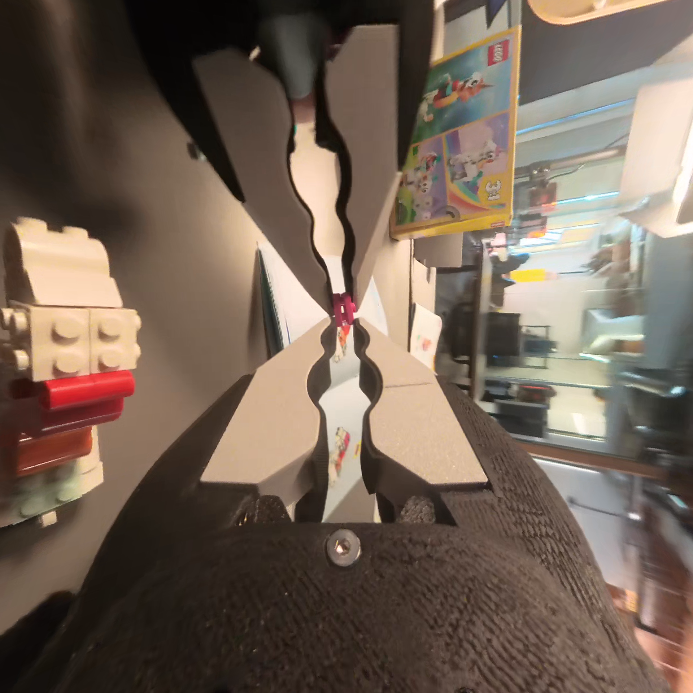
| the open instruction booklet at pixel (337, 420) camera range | 0.281 meters |
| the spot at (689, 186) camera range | 0.341 meters |
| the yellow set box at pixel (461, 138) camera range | 0.336 meters |
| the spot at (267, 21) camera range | 0.094 meters |
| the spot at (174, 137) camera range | 0.145 meters |
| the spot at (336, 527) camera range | 0.053 meters |
